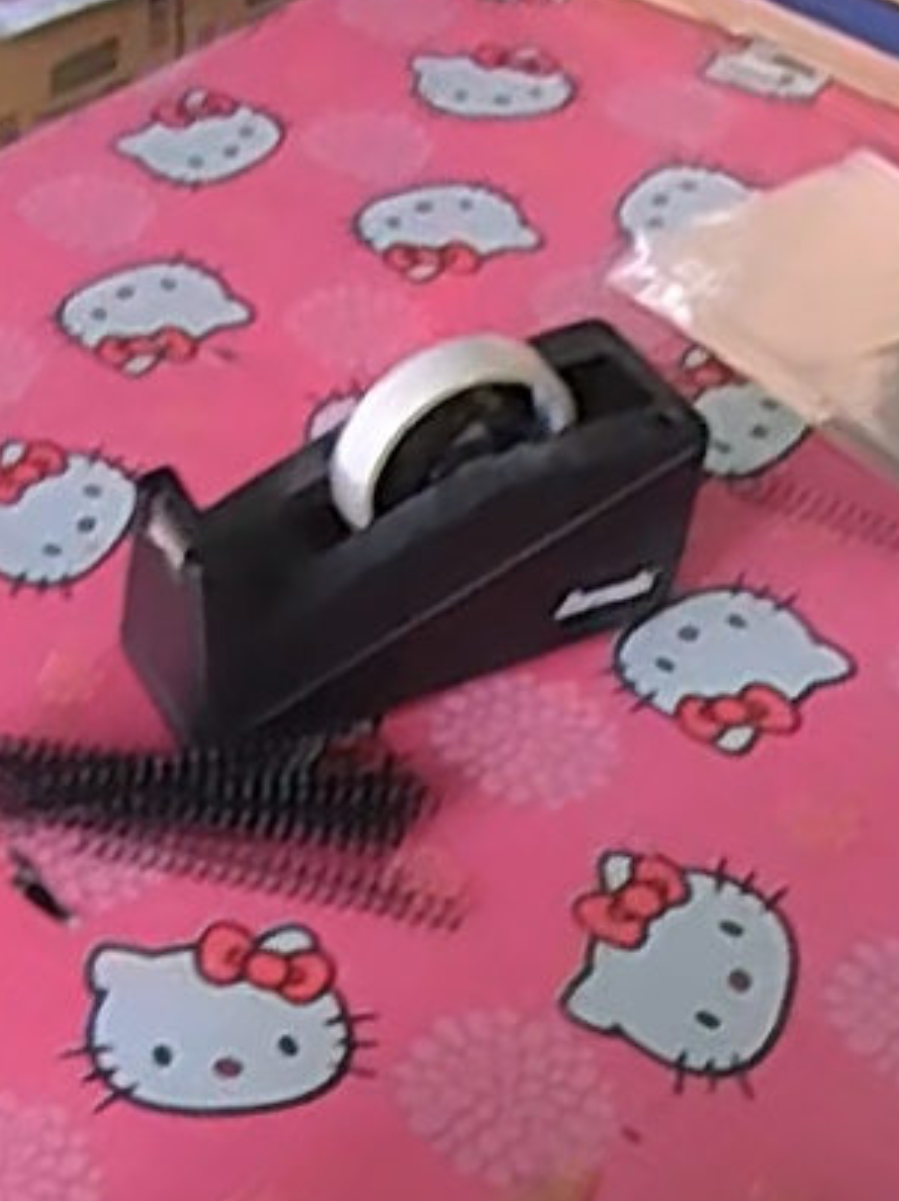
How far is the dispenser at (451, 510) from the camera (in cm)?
63.1
